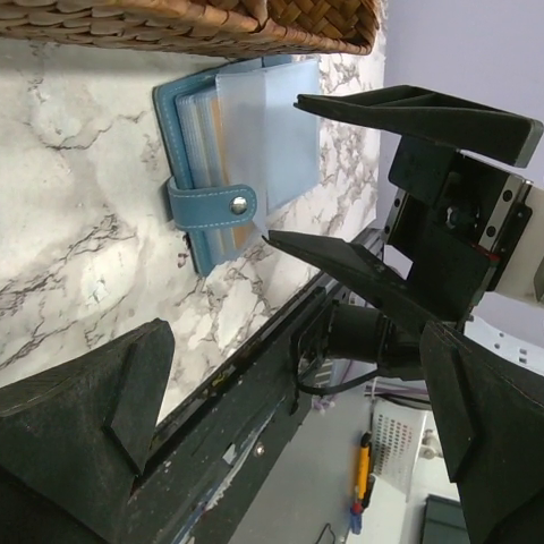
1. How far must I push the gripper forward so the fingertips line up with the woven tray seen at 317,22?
0.205 m
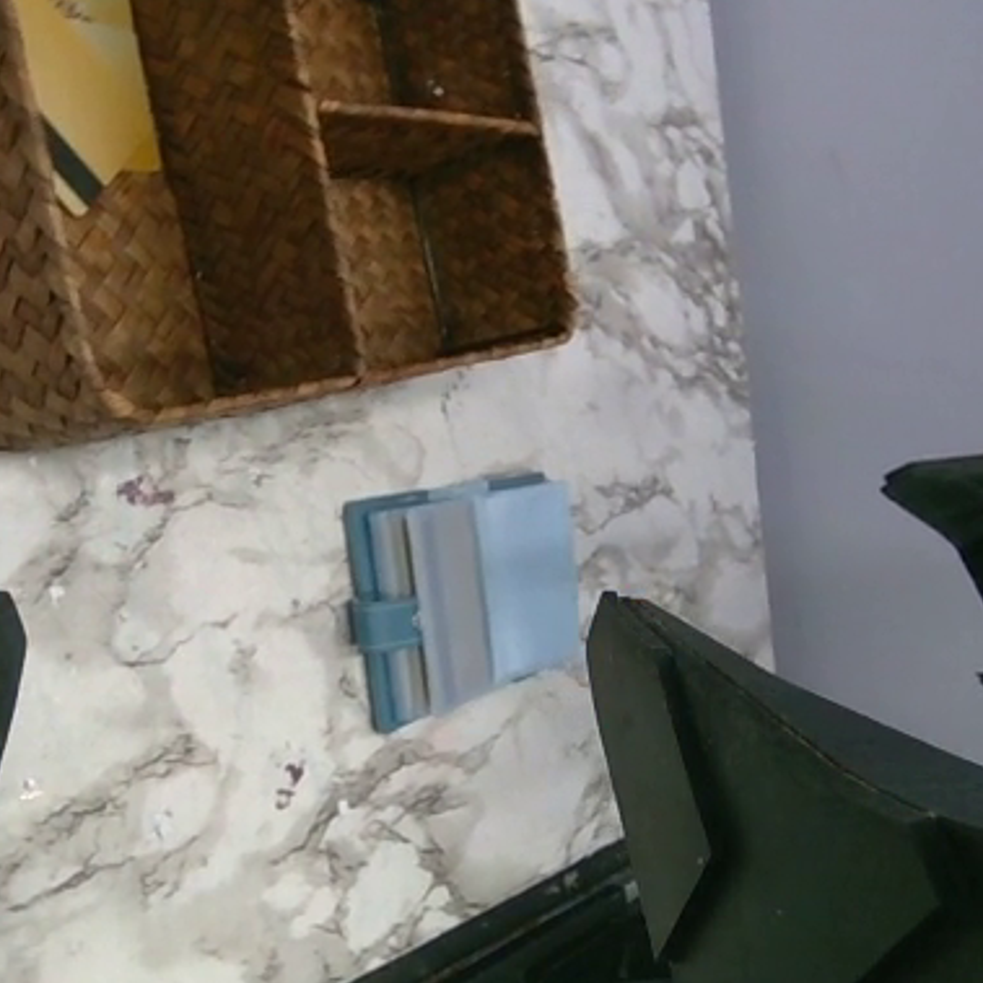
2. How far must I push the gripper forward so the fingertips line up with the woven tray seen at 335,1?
0.397 m
